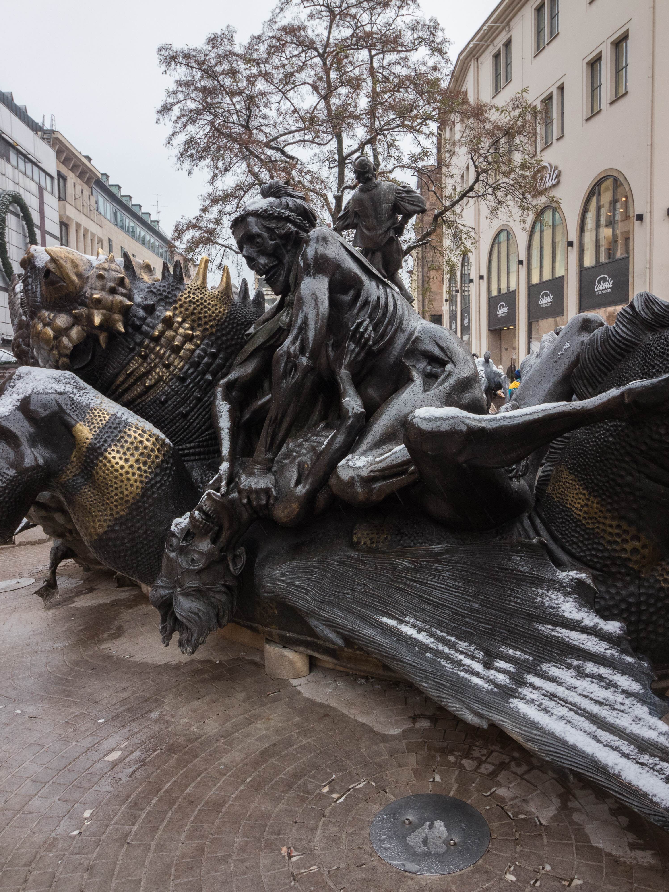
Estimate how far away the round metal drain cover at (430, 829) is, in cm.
201.8
